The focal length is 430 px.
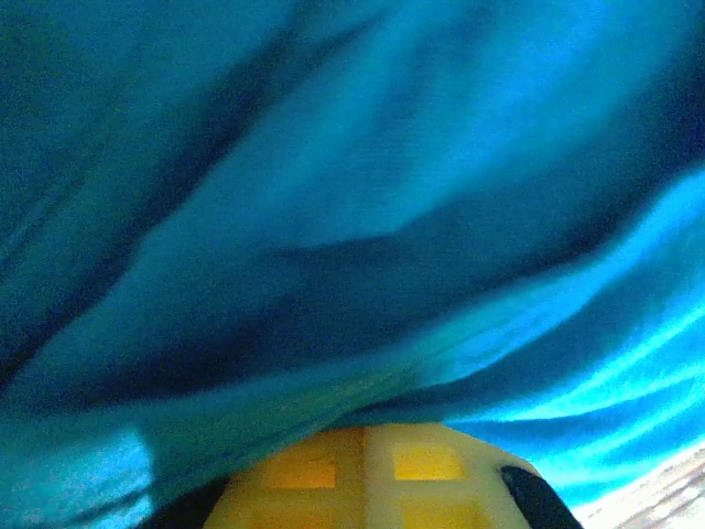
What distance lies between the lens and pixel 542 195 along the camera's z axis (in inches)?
3.41

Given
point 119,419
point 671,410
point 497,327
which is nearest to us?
point 119,419

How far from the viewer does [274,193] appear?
0.065 metres

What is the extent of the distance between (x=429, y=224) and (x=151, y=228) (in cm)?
4.6

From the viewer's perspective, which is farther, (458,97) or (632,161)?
(632,161)

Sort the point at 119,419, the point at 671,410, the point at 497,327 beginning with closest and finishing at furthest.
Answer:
the point at 119,419 → the point at 497,327 → the point at 671,410

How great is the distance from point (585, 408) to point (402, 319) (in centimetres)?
6.5

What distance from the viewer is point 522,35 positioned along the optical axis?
6.9 centimetres

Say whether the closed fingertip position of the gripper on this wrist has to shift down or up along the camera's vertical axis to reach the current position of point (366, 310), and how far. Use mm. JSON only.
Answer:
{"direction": "up", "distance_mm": 27}

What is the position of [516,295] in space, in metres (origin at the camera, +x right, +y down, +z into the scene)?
(0.031, 0.006, 0.084)

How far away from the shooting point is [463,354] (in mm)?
84

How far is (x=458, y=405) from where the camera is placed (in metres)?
0.087

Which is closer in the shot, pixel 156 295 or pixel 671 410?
pixel 156 295

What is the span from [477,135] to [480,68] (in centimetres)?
1.1

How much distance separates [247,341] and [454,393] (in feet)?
0.145

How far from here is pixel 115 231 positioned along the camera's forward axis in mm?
61

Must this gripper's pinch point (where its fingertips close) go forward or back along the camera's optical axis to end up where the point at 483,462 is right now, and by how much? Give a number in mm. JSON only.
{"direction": "back", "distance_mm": 29}

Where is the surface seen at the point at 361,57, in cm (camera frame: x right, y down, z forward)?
(0.1, -3.1, 6.3)

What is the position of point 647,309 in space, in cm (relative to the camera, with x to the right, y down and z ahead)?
(7.0, 1.1, 10.2)

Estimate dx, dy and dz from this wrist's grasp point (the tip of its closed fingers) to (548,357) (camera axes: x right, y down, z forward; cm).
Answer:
(4.1, -1.4, 0.1)

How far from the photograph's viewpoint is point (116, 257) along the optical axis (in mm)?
62

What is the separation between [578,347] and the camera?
0.319 ft

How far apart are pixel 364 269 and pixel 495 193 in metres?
0.030

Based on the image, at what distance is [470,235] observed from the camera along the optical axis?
82 millimetres

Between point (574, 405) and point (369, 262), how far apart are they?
0.067 meters

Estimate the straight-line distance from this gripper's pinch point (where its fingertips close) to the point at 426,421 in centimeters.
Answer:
1.8
